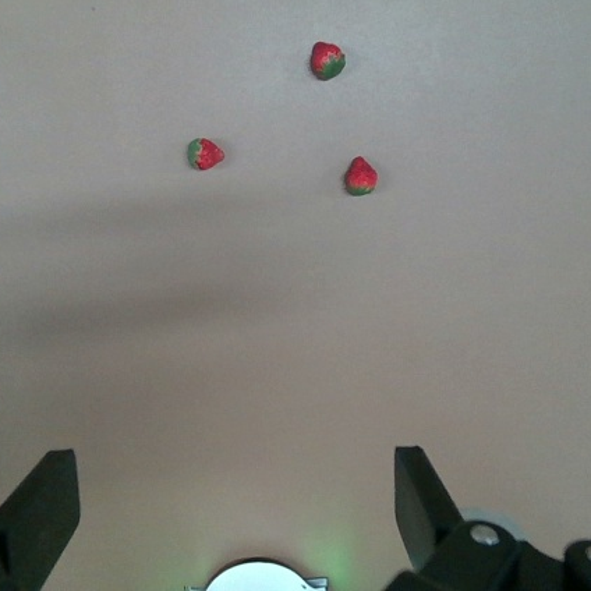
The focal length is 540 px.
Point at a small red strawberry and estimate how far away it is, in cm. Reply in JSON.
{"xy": [326, 62], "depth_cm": 52.3}
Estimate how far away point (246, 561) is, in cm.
70.6
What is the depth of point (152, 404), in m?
0.640
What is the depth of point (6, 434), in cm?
64.6
